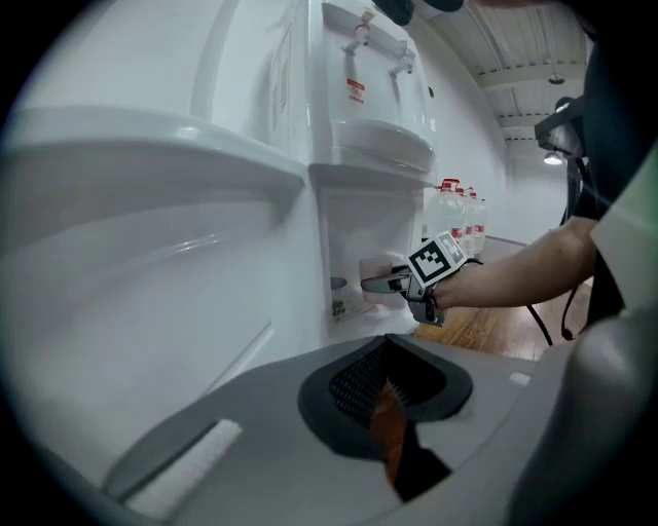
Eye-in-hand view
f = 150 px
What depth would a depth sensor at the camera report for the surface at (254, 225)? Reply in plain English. I'd estimate 13.6 cm.
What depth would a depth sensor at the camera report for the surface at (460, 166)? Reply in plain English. I'd estimate 111.7 cm.
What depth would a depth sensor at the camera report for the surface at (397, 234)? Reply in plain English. I'd estimate 38.7 cm.
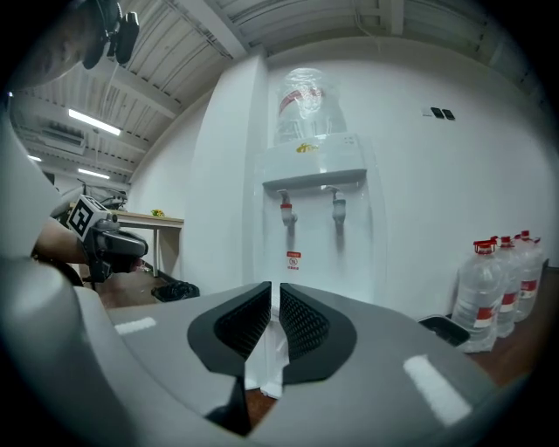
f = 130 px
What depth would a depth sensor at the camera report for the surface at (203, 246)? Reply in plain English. I'd estimate 68.5 cm.
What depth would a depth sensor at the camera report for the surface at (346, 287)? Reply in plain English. I'd estimate 26.0 cm.
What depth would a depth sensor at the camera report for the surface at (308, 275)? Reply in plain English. I'd estimate 30.1 cm.
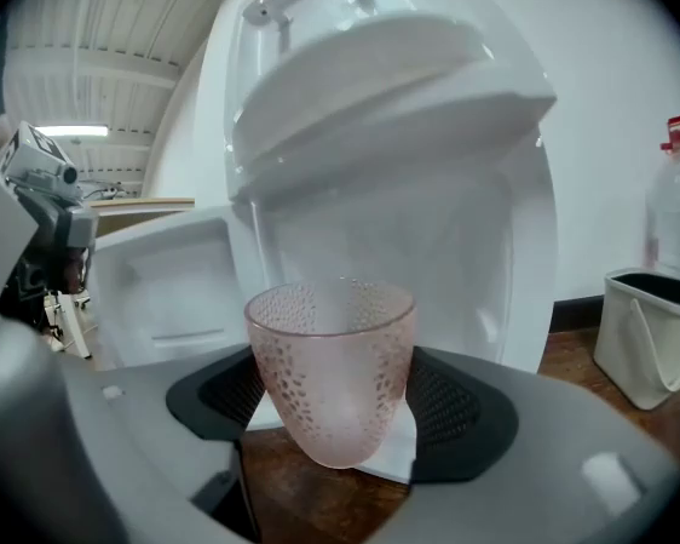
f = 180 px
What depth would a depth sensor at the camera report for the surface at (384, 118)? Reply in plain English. I'd estimate 8.9 cm.
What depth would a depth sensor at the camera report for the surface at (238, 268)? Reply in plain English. I'd estimate 21.1 cm.
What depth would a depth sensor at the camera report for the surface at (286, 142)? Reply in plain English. I'd estimate 12.5 cm.
